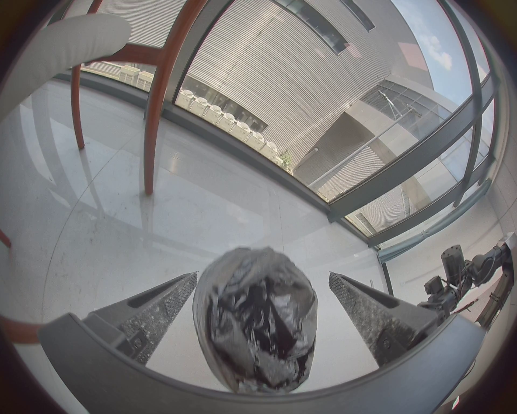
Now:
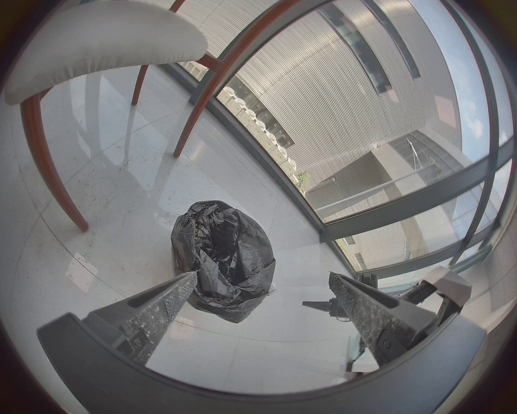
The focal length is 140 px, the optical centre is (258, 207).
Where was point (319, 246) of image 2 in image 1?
[329, 227]
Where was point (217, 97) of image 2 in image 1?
[176, 103]
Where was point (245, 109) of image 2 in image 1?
[208, 106]
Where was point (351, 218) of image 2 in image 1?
[354, 190]
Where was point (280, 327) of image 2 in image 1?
[321, 325]
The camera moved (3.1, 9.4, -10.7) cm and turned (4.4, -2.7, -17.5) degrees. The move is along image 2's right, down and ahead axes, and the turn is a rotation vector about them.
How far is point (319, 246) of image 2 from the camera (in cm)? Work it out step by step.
In image 1: (329, 227)
Lens distortion: too large to triangulate
Estimated depth: about 120.4 cm
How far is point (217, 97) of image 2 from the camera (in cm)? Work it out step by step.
In image 1: (176, 103)
Lens distortion: too large to triangulate
Estimated depth: about 72.4 cm
